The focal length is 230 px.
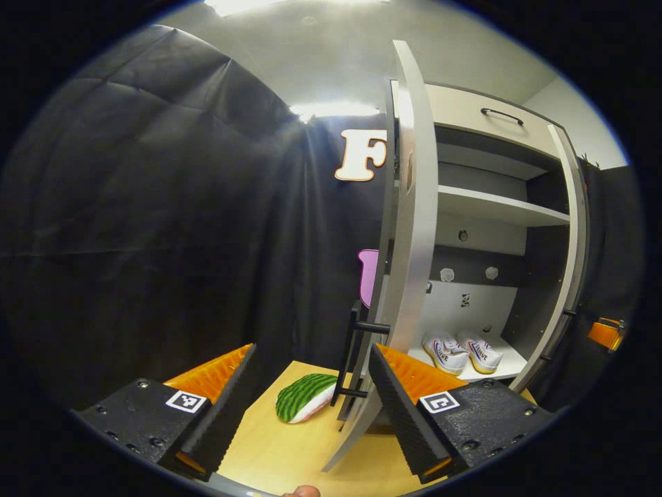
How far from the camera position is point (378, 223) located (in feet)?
3.525

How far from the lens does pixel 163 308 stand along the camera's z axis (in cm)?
41.0

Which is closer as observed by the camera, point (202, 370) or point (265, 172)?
point (202, 370)

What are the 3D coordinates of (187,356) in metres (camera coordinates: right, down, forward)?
(-0.420, 0.366, 0.481)

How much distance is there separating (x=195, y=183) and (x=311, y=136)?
2.667 ft

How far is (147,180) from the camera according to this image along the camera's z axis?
32.3 centimetres

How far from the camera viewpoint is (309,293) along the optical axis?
1.143m

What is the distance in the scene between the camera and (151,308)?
373mm

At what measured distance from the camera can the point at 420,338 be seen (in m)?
0.639

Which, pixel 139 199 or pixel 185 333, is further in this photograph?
pixel 185 333

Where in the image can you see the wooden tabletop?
[288, 451]

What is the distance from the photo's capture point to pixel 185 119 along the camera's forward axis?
35.6 centimetres

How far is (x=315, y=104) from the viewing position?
933 millimetres

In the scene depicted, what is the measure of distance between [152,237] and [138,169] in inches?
6.92

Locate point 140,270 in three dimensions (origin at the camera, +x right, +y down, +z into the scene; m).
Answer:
(-0.412, 0.052, 0.345)

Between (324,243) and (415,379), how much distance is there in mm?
1032

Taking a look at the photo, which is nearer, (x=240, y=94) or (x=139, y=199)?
(x=139, y=199)

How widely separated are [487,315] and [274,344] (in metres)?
1.002
